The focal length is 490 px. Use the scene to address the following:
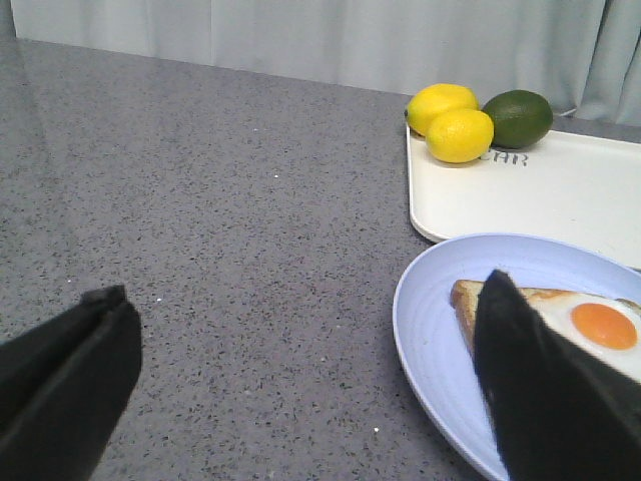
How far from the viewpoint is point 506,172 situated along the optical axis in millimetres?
542

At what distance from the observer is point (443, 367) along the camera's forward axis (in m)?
0.314

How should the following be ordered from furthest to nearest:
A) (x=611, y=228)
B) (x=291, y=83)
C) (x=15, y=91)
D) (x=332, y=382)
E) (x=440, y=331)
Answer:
(x=291, y=83) > (x=15, y=91) > (x=611, y=228) > (x=440, y=331) > (x=332, y=382)

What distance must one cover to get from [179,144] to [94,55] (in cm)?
29.2

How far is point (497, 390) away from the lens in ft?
0.310

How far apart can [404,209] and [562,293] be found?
162 mm

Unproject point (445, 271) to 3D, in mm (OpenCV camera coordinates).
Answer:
(94, 40, 373)

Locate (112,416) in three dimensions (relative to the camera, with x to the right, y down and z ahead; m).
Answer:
(-0.038, 0.036, 0.089)

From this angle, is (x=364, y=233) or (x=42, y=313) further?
(x=364, y=233)

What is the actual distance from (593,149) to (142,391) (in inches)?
22.84

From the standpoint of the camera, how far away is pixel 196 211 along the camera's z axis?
1.403ft

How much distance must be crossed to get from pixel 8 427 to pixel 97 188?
1.348ft

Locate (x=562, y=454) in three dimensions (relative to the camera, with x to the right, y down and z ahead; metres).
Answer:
(0.037, 0.036, 0.076)

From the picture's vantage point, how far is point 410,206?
445mm

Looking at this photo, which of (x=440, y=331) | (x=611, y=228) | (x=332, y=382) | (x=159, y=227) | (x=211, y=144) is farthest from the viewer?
(x=211, y=144)

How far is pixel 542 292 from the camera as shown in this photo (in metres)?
0.346

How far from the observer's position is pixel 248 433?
268mm

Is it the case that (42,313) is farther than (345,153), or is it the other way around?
(345,153)

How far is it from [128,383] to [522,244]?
1.185 ft

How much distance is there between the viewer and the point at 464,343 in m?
0.334

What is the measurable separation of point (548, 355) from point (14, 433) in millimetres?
78

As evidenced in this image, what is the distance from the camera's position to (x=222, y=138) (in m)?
0.543

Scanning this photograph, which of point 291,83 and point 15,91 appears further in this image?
point 291,83
